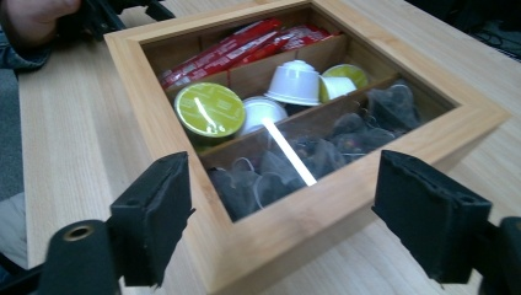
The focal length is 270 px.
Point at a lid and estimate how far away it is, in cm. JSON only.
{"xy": [209, 105], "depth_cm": 20.4}
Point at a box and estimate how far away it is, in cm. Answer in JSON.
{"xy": [246, 251], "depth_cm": 13.5}
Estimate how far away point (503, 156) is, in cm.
27.2
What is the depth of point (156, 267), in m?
0.07
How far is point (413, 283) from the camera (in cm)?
19.8
